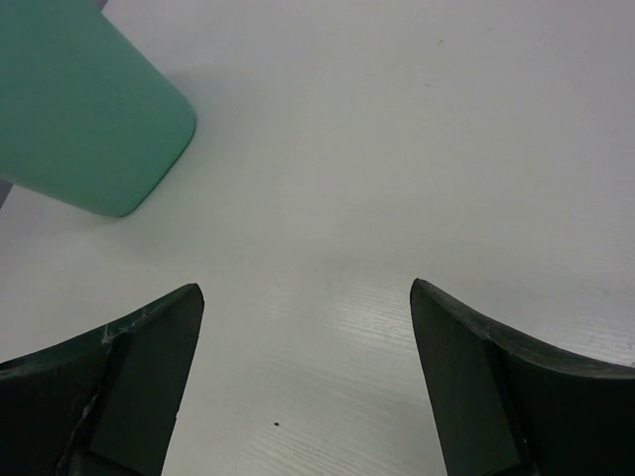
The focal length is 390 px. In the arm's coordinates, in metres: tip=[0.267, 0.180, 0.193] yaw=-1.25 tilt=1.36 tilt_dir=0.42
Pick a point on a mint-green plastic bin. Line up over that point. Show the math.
Mint-green plastic bin: at (95, 126)
Where the gripper would land: (410, 360)
Offset right in the image ≈ -0.253 m
Offset up in the image ≈ 0.221 m
Image right, in the arm's axes = (cos(yaw), sin(yaw)) = (cos(-1.25), sin(-1.25)) = (0.315, -0.949)
Image up, in the arm's axes = (-sin(yaw), cos(yaw)) = (0.949, 0.315)
Move = offset right × image right + offset up × image up = -0.253 × (0.315, -0.949) + 0.221 × (0.949, 0.315) = (0.130, 0.310) m
Target = tip + move = (0.267, 0.180) + (0.130, 0.310) = (0.397, 0.490) m
Length of the move = √(0.130² + 0.310²) = 0.336 m
Lined up already (within 0.02 m)? 0.336 ≥ 0.02, so no
